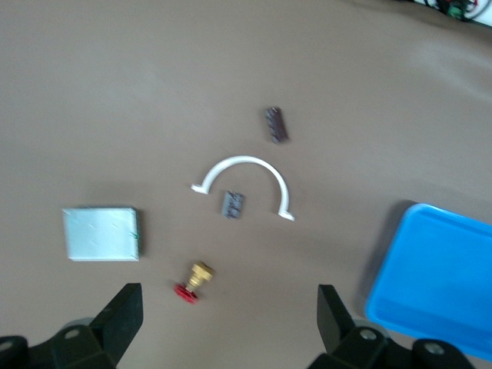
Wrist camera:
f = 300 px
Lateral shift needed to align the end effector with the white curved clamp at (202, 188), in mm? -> Left by 77mm.
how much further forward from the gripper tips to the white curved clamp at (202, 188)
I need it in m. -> 0.402m.
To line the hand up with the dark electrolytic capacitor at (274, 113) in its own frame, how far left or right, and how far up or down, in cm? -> Right by 5.6cm, then up by 16.4cm.
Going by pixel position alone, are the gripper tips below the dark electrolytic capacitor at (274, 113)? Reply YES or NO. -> YES.
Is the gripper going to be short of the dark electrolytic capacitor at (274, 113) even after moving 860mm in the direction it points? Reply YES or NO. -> NO.
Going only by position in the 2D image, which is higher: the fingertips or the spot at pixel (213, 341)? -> The fingertips.
